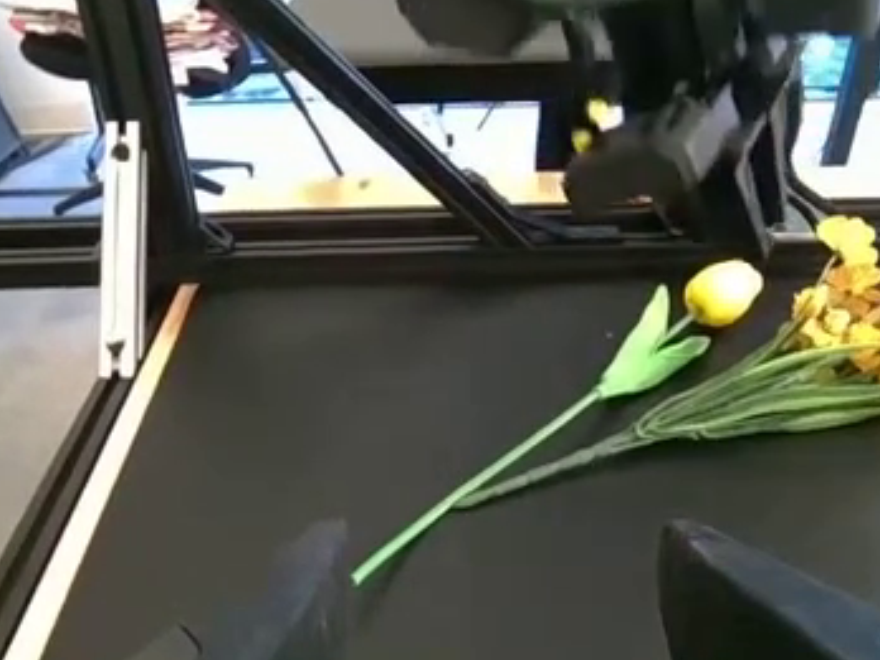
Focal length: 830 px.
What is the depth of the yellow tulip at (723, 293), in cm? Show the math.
True size ≈ 3.7 cm
Endpoints: (700, 270), (745, 315)
Apparent size = √((745 - 700)² + (315 - 270)²) = 64 px
Distance from the camera = focal length · true size / apparent size = 830 · 3.7 / 64 = 48.0 cm
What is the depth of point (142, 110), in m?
0.48
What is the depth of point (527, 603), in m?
0.33
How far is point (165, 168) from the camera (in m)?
0.50
